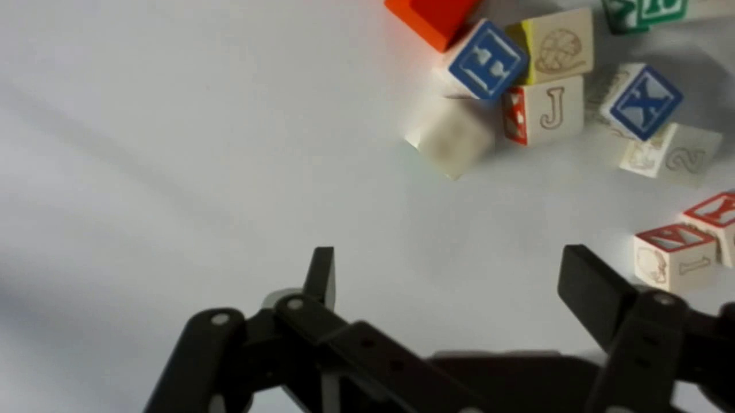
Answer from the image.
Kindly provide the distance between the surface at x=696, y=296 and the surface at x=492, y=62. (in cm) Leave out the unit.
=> 23.8
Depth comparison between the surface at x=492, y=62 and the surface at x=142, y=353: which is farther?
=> surface at x=142, y=353
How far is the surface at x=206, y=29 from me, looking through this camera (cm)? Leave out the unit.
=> 21.3
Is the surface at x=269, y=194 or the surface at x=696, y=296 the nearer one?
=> surface at x=269, y=194
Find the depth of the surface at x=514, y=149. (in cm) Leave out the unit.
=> 24.8
